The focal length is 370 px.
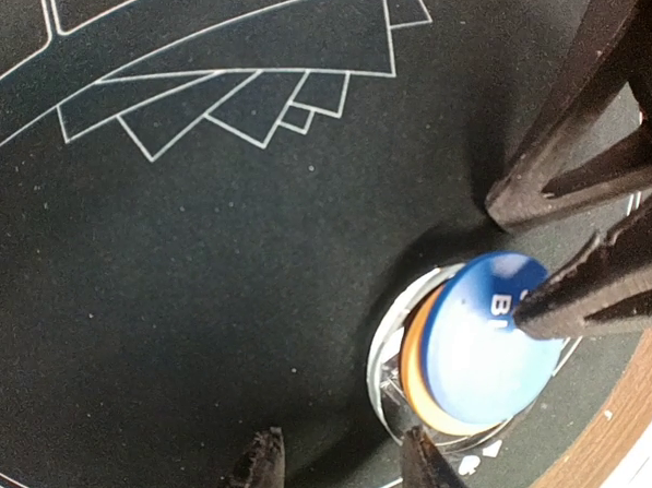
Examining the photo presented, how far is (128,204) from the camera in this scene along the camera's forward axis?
8.3 cm

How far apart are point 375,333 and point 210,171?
0.061 metres

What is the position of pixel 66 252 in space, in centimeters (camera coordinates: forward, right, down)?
(8.0, -6.8, 0.2)

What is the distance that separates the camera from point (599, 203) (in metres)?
0.088

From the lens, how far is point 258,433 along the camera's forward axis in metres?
0.086

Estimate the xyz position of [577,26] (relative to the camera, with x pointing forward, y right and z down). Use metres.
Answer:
(0.112, 0.104, -0.094)

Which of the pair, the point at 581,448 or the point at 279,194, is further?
the point at 581,448

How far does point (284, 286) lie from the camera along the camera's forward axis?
0.092 meters

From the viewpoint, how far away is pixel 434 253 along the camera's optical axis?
0.100 m

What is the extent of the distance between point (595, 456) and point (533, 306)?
0.139 m

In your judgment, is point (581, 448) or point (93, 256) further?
point (581, 448)

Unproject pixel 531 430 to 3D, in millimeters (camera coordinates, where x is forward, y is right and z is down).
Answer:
(113, 78, 71)

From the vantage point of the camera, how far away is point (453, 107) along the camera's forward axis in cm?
10.0

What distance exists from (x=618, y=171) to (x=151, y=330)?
13.8cm

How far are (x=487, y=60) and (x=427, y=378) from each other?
0.099 m

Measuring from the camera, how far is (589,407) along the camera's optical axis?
120mm

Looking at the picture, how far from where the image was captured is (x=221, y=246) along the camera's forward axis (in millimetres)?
89

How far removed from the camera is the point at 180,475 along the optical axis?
88 mm

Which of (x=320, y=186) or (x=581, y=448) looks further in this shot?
(x=581, y=448)

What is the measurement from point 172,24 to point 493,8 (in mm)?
105

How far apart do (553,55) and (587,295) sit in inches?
4.02
